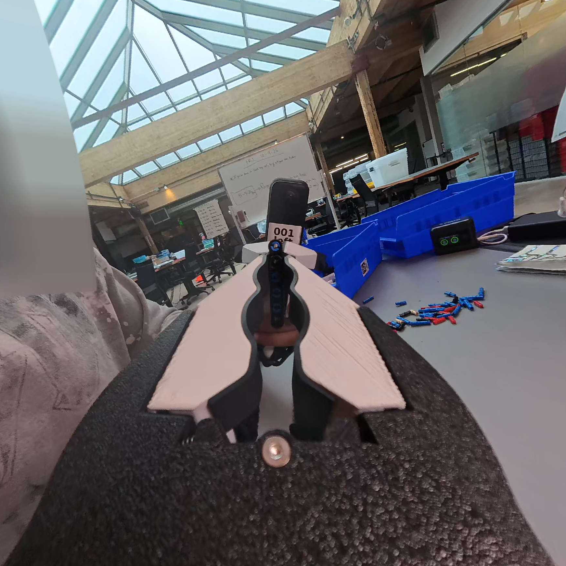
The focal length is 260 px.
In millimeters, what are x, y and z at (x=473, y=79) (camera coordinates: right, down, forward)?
(3211, -3421, 4447)

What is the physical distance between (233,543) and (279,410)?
0.881ft

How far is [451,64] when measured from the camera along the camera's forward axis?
15.589 feet

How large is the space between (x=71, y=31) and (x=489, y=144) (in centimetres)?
753.9

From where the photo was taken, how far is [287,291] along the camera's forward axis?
0.491 ft

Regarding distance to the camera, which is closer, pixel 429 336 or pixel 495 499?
pixel 495 499

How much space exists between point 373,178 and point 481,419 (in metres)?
4.91

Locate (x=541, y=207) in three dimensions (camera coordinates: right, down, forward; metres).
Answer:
(2.717, -0.785, 2.787)

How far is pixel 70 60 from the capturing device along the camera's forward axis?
4678mm

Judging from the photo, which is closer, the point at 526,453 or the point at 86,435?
the point at 86,435

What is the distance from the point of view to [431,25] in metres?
4.69

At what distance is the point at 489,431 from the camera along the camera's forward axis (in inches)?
7.52

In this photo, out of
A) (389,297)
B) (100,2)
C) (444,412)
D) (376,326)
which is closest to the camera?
(444,412)

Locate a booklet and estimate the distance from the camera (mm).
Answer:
[547,263], 350 mm

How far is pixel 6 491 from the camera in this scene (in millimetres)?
168

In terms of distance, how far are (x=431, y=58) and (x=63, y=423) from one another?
7108 mm

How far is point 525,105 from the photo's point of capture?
3.85 meters

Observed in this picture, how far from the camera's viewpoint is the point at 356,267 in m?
0.53
